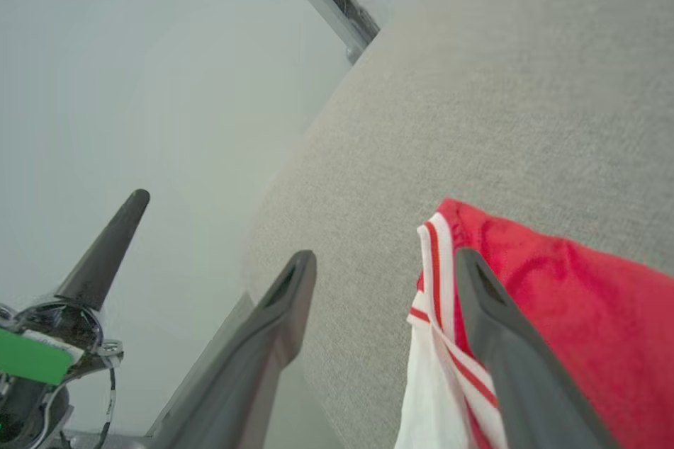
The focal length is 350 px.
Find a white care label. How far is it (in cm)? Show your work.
Location: (35, 336)
Endpoints: (30, 330), (80, 358)
Size in the image = √((80 - 30)² + (358 - 330)²) = 57 px
Actual size ≈ 3.1 cm
Distance = focal length · actual size / size in the image = 350 · 3.1 / 57 = 19.0 cm
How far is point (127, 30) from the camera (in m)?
0.68
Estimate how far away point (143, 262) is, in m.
0.82
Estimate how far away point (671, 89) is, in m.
0.18
